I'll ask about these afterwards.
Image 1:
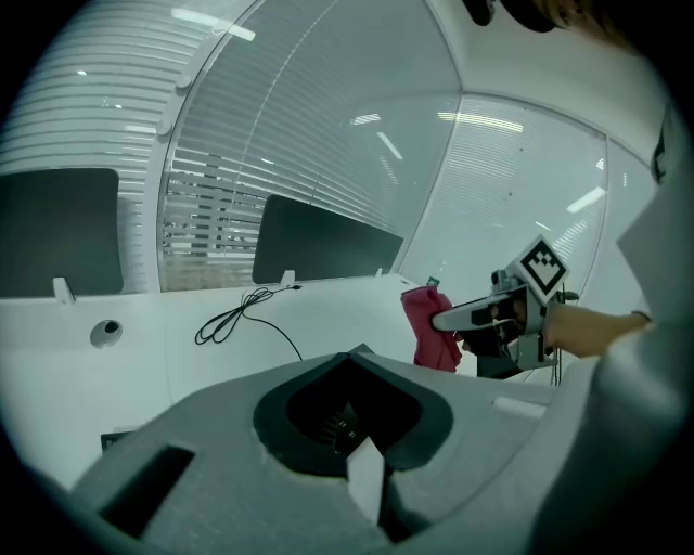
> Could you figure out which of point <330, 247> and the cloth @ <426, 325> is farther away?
In this photo, of point <330, 247> and the cloth @ <426, 325>, the more distant one is point <330, 247>.
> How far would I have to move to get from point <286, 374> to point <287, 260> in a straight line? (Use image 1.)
The distance separating point <286, 374> and point <287, 260> is roughly 41.6 cm.
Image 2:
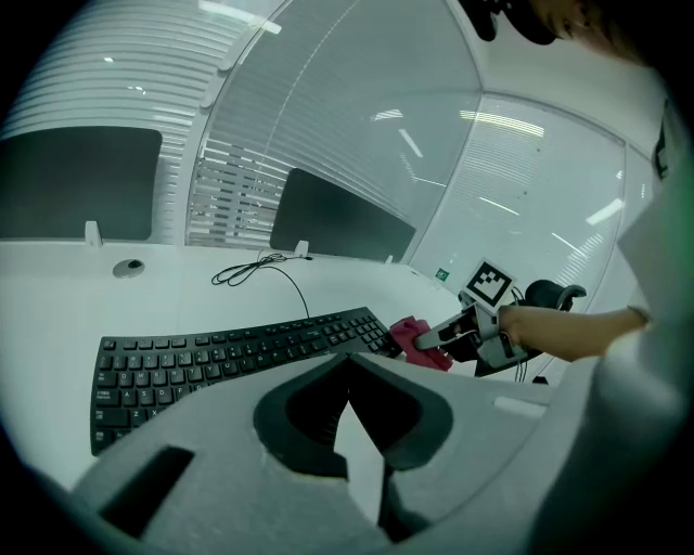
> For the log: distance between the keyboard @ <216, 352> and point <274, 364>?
A straight line from the keyboard @ <216, 352> to point <274, 364> would be 6.9 cm long.
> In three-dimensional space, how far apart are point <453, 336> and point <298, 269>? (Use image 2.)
The direct distance between point <453, 336> and point <298, 269> works out to 39.4 cm.
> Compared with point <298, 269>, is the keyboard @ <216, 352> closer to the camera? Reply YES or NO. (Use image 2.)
YES
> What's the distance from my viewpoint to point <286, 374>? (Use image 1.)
The depth at point <286, 374> is 6.7 cm.
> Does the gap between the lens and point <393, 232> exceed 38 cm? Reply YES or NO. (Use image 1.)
YES
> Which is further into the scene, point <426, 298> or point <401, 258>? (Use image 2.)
Out of point <426, 298> and point <401, 258>, the one further from the camera is point <401, 258>.
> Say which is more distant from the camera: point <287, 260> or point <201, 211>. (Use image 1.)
Between point <287, 260> and point <201, 211>, the object deeper in the scene is point <287, 260>.
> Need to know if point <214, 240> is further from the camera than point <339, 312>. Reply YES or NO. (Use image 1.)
NO
